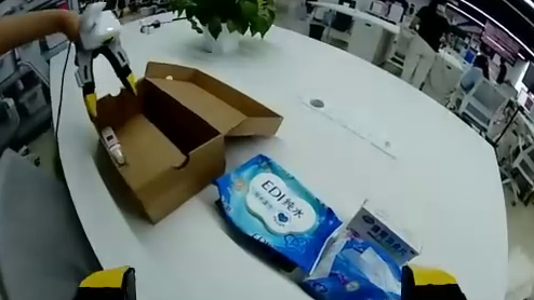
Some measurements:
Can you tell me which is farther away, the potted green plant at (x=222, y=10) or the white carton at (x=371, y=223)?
the potted green plant
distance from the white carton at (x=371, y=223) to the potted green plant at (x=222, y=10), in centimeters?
approx. 73.1 cm
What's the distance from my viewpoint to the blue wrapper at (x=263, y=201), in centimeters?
approx. 31.9 cm
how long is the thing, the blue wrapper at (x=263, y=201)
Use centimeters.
approx. 17.2 cm
